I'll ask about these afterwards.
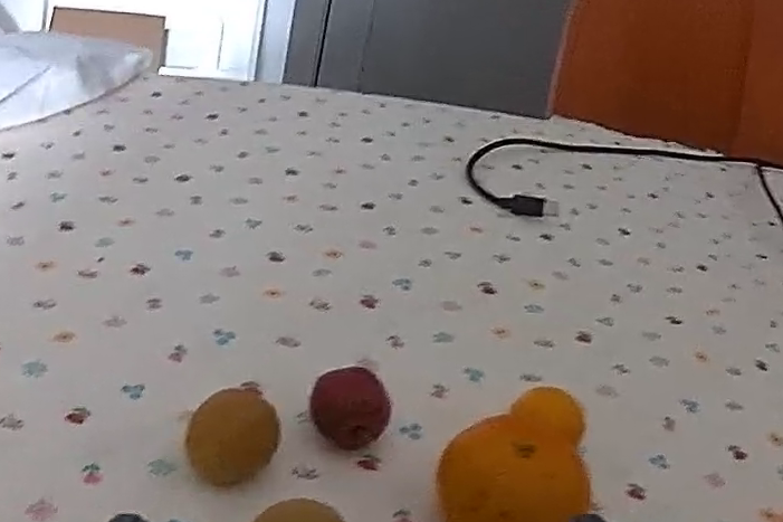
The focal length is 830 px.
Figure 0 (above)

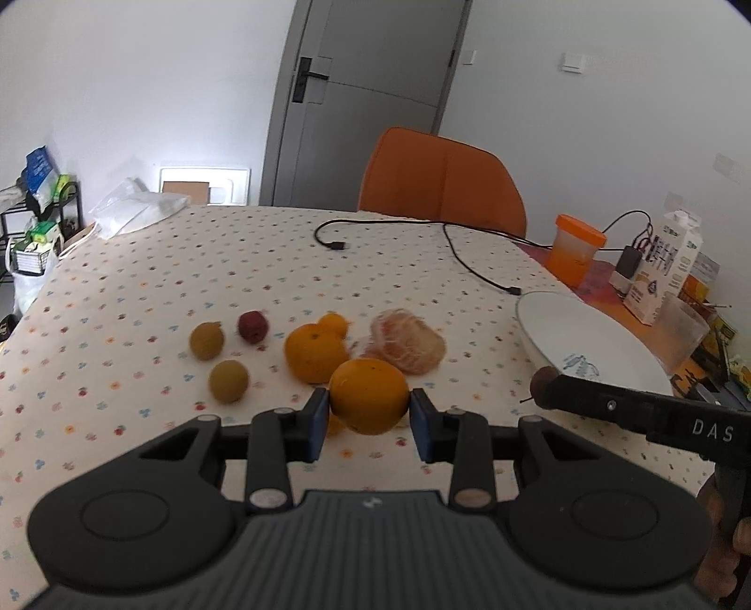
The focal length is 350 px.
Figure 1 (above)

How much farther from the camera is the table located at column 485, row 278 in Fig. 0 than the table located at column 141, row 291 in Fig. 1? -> 3.2 inches
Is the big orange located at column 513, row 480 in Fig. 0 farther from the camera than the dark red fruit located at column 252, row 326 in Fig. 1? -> no
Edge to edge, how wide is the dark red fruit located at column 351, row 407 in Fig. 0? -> 1.0 inches
